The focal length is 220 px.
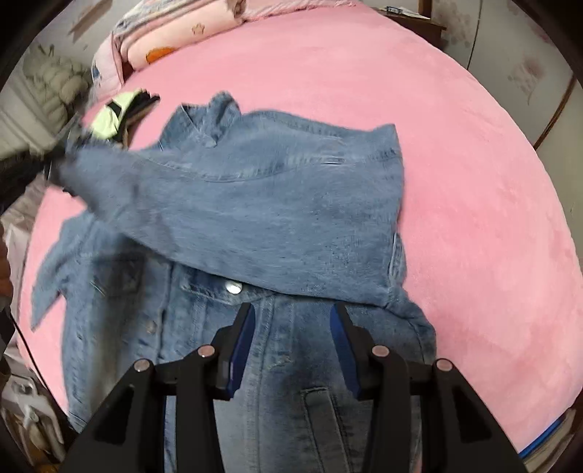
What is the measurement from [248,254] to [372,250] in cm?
10.5

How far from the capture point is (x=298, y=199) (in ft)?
0.670

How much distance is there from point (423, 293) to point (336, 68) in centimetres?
42.8

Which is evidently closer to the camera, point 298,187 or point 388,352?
point 388,352

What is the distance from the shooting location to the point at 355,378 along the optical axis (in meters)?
0.068

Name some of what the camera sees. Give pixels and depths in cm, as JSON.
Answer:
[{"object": "pink bed", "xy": [456, 153], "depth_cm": 20.7}, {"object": "metal button", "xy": [233, 287], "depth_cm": 19.1}, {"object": "blue denim jacket", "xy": [277, 204], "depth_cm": 20.7}]

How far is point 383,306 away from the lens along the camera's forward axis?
15.6 centimetres

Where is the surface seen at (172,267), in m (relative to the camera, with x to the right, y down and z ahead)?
(-0.124, 0.017, 0.209)

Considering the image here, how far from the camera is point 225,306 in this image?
0.185m

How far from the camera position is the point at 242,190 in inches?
8.79

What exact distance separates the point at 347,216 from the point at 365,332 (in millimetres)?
119

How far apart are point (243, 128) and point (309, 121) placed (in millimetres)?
92

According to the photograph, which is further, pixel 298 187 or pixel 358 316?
pixel 298 187

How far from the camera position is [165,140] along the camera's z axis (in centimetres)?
30.5

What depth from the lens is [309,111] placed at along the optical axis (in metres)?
0.277

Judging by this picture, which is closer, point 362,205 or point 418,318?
point 418,318

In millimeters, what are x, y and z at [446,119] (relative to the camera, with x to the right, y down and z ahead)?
(236, -200, 232)

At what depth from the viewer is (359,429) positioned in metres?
0.123
